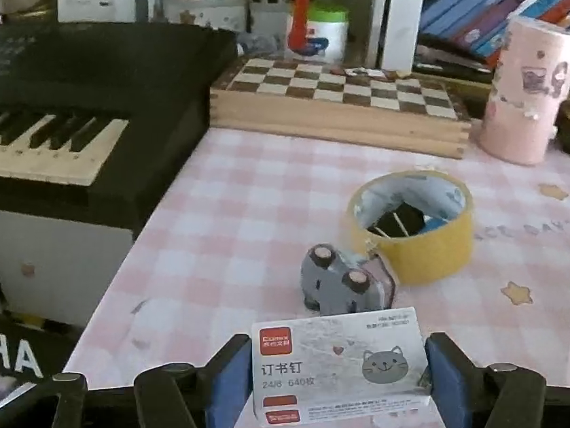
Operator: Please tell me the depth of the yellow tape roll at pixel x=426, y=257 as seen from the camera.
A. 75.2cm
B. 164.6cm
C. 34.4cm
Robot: C
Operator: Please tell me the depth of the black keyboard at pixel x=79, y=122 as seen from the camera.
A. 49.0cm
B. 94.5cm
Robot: A
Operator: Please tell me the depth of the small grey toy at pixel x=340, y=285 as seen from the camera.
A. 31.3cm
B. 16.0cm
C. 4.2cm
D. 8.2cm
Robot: A
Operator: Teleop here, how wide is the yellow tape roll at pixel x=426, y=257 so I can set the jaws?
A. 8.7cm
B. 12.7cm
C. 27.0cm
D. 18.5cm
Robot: A
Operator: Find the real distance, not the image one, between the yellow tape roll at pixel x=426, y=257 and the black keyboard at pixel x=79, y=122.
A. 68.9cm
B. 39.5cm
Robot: B
